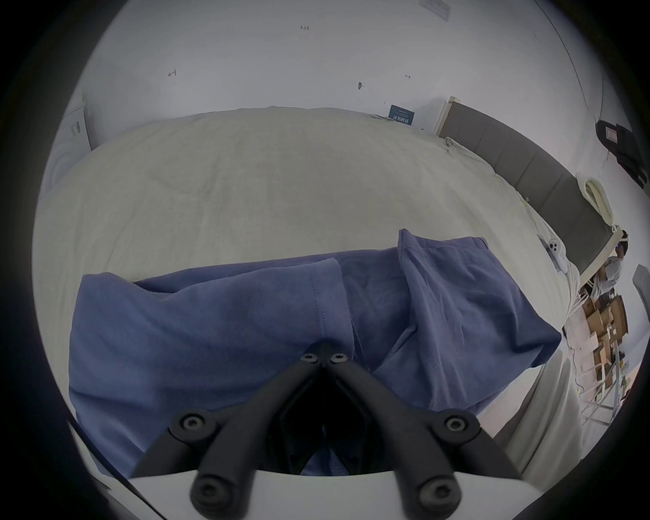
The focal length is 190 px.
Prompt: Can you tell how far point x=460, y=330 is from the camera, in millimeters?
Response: 127

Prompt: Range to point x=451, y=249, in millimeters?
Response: 178

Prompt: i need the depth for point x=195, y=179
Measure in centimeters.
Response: 21.0

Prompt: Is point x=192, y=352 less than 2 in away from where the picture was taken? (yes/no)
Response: no

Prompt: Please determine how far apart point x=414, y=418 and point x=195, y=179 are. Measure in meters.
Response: 0.312

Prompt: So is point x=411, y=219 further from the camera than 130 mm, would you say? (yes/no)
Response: yes

